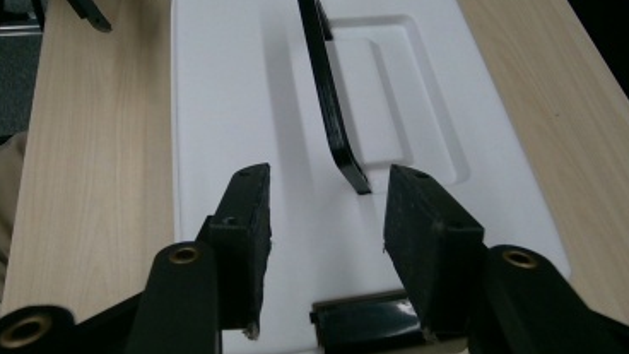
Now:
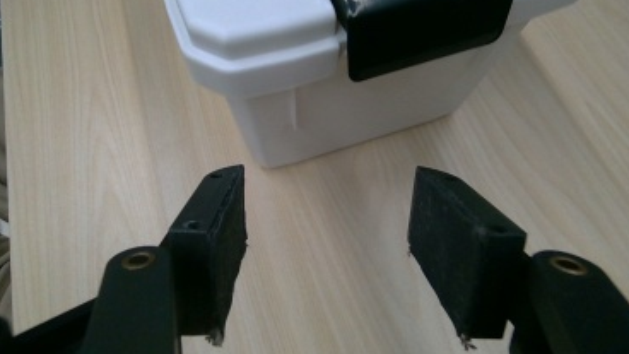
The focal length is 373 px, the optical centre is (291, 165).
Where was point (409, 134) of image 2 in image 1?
hidden
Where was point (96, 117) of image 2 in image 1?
[98, 241]
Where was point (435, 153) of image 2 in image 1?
hidden
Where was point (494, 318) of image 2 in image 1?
on the gripper
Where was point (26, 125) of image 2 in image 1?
[31, 237]
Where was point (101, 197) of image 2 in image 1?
hidden
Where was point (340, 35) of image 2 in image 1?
[313, 349]
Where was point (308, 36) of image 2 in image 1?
[285, 351]
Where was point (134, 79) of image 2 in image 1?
[139, 208]
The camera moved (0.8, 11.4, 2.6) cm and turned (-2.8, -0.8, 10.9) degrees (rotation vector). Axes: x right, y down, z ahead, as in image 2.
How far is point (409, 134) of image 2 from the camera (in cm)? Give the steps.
In image 1: hidden, so can't triangulate
Estimated depth ≈ 27.2 cm
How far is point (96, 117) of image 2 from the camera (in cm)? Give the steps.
In image 1: (98, 241)
Lens distortion: small
Corrected for the turn = (98, 241) rotated by (2.8, 0.8, -10.9) degrees = (122, 256)
Disparity in y = 256 - 117 = 139 px
Pixels from centre = 256 - 165 = 91 px
Depth = (focal length × move down - pixels from centre × move ahead) / disparity = (373 × 11.4 - 91 × 2.6) / 139 = (4252.2 - 236.6) / 139 = 4015.6 / 139 = 28.9 cm
